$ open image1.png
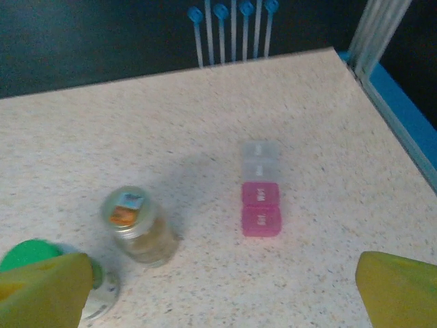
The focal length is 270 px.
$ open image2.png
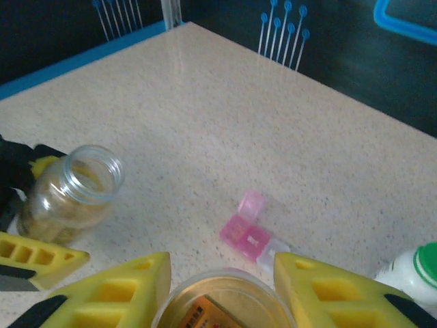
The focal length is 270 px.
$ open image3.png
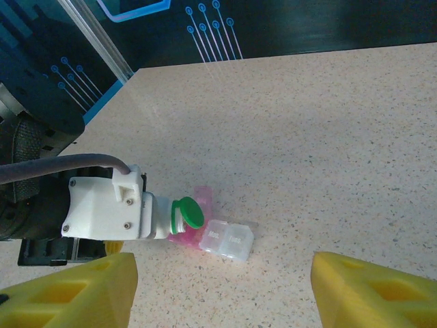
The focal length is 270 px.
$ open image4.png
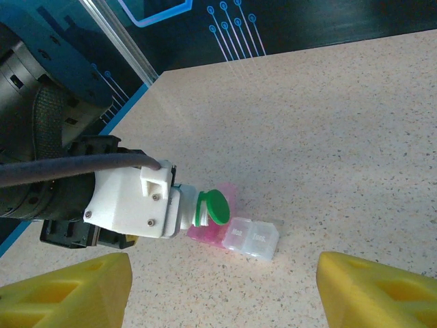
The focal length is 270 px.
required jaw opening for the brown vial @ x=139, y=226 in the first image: 4 centimeters
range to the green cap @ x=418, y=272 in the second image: 24 centimeters
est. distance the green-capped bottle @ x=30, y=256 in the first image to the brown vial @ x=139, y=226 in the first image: 7 centimeters
